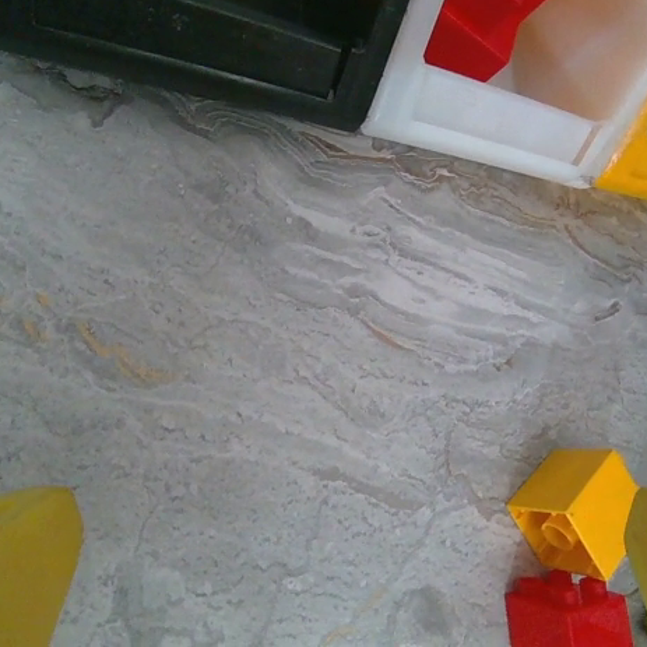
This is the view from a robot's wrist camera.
Q: Should a person facing the camera turn left to look at the red brick at (568, 616)?
A. no
B. yes
A: B
Q: If you slide a card upward over the picture from the bottom, which of the red brick at (568, 616) or the orange brick at (576, 510) disappears sooner?
A. the red brick
B. the orange brick
A: A
Q: To centre the red brick at (568, 616) in a zoomed-in view, which direction should the image itself be dragged, right or left?
A. right
B. left
A: B
